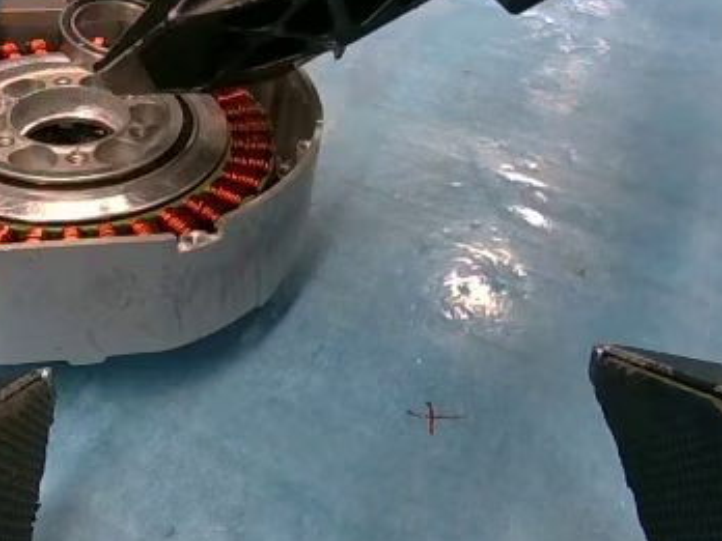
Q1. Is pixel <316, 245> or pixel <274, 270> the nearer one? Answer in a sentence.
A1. Of pixel <316, 245> and pixel <274, 270>, the camera is closer to pixel <274, 270>.

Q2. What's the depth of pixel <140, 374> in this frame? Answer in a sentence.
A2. Along the camera's viewing axis, pixel <140, 374> is 14 cm out.

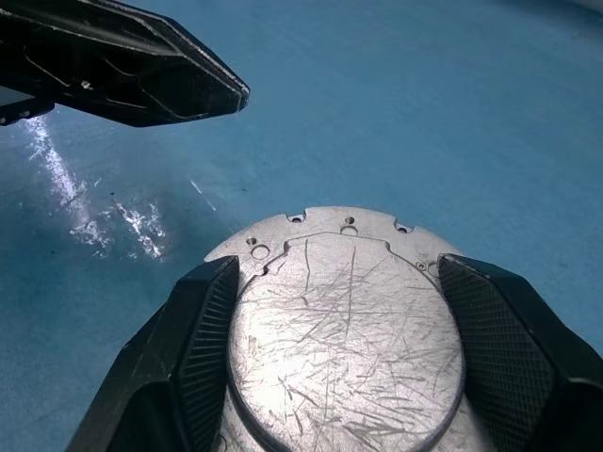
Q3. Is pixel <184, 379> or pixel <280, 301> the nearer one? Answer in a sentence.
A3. Of pixel <184, 379> and pixel <280, 301>, the camera is closer to pixel <184, 379>.

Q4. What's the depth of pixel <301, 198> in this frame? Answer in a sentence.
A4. Along the camera's viewing axis, pixel <301, 198> is 18 cm out.

